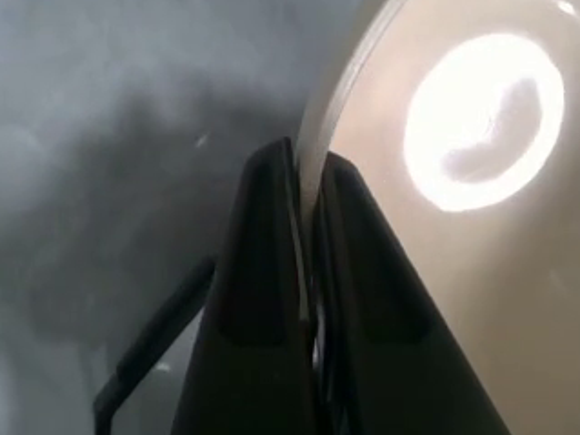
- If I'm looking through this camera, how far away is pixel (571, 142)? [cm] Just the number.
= 17.5
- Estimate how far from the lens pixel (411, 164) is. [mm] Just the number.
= 163
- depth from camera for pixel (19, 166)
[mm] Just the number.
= 612
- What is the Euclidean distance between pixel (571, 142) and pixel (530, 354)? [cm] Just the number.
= 6.2
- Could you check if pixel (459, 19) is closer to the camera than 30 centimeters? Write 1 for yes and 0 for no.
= 1
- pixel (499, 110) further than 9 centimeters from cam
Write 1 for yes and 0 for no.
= 1
